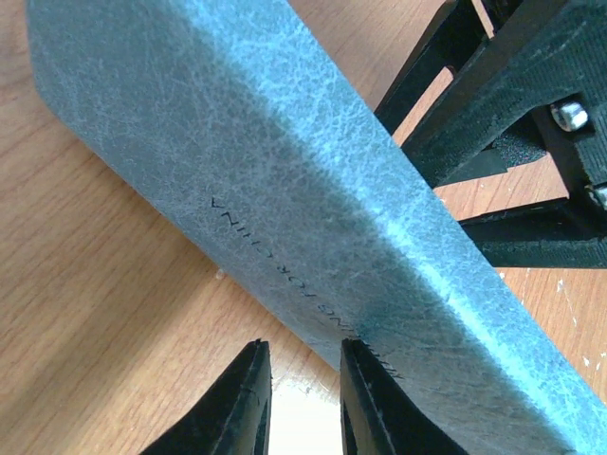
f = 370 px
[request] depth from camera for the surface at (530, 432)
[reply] Looks like 81 mm.
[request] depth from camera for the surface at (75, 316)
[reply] Looks like 104 mm.
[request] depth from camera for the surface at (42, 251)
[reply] Looks like 102 mm.
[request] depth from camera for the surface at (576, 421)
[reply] Looks like 78 mm.
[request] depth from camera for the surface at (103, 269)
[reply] Looks like 109 mm.
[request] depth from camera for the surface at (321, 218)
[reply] Looks like 63 mm.
